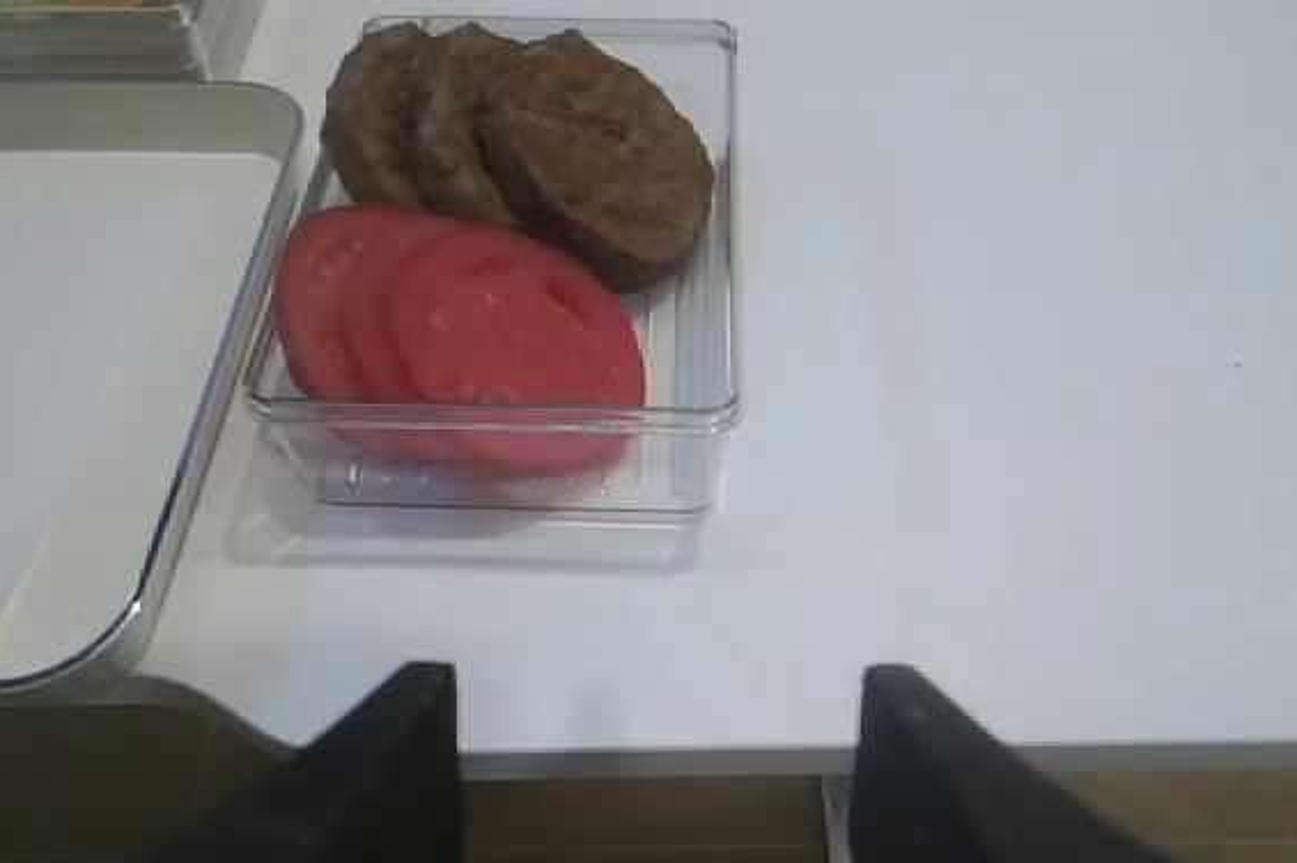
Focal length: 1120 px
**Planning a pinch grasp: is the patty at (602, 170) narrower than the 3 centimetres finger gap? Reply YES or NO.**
NO

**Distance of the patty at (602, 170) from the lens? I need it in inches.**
13.9 inches

